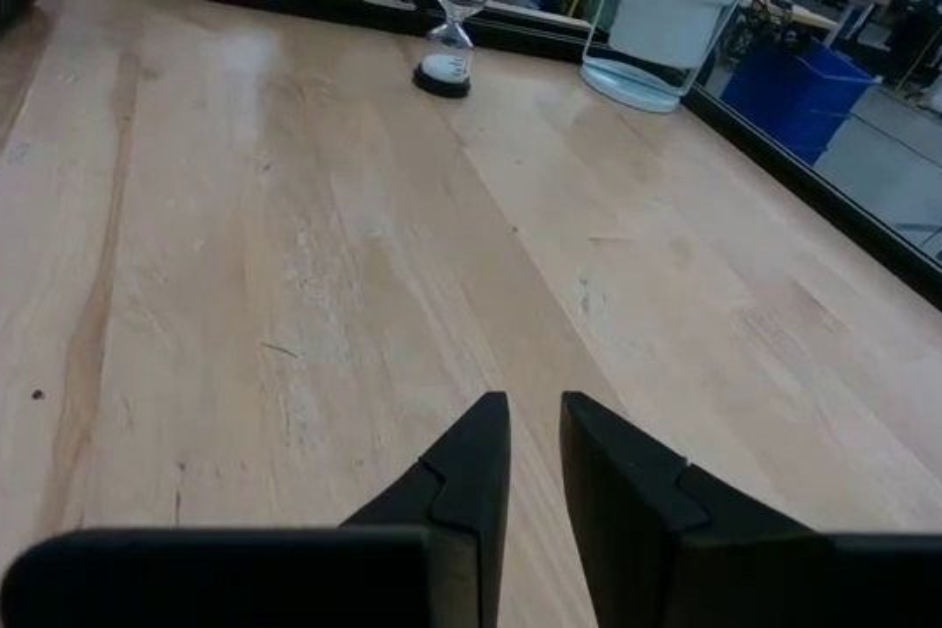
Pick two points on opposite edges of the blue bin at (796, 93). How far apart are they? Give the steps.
Physical size ~ 58.0 cm
Edges: (748, 54), (841, 122)
Size in pixels = sqrt((841 - 748)**2 + (122 - 54)**2) = 115 px
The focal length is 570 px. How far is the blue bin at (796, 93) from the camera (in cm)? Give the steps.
Distance from the camera = focal length * physical size / size in pixels = 570 * 58.0 / 115 = 287.5 cm
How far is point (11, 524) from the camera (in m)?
0.146
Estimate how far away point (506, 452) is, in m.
0.081
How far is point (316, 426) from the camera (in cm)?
19.1
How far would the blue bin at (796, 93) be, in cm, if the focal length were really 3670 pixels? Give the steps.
Distance from the camera = focal length * physical size / size in pixels = 3670 * 58.0 / 115 = 1851.0 cm
